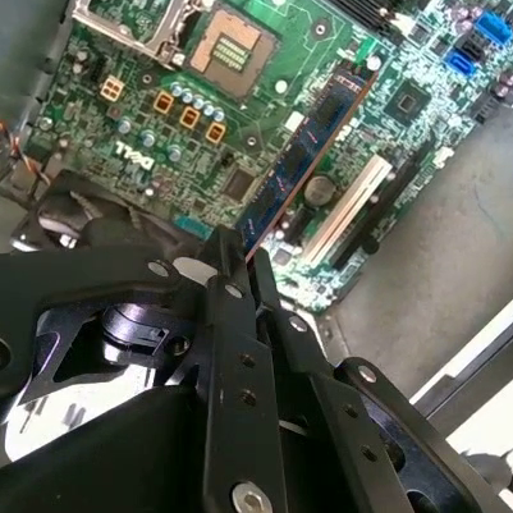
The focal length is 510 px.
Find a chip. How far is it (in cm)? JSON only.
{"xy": [233, 50], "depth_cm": 29.8}
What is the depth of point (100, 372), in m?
0.103
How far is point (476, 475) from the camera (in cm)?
9.7
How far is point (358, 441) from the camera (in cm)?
8.2
